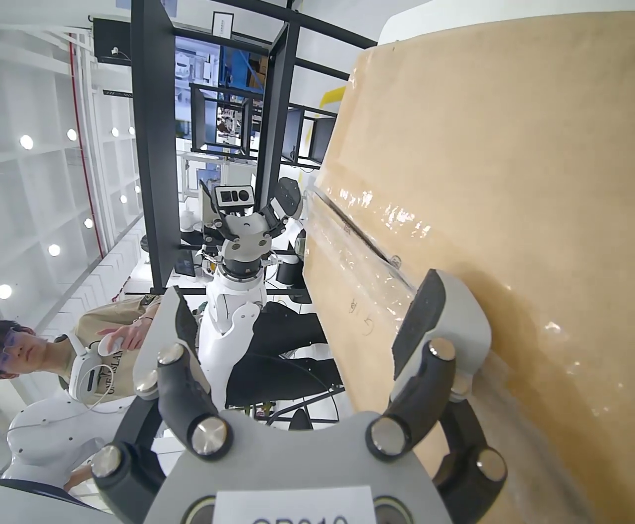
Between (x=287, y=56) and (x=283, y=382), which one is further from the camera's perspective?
(x=283, y=382)

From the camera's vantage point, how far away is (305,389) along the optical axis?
3.019ft

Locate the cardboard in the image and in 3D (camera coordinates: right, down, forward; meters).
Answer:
(496, 173), at (0.073, -0.034, 0.090)

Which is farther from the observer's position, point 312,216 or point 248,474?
point 312,216

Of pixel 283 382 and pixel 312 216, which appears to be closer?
pixel 312 216

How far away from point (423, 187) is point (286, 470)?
124 mm

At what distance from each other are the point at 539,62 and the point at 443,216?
66 mm

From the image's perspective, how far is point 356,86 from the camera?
0.195 metres

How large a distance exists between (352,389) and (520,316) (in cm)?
13.7

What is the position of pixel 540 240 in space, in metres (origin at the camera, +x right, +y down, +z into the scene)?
(0.080, -0.007, 0.079)

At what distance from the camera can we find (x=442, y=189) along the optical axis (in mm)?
109

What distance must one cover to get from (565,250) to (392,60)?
15.6 centimetres

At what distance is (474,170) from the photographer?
0.314ft

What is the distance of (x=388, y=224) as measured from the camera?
0.143m

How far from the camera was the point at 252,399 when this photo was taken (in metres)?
0.872

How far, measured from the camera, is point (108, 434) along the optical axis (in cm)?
40.0

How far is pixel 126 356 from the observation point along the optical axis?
793 mm

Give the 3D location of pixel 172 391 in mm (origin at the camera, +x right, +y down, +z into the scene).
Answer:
(-37, 35, 64)
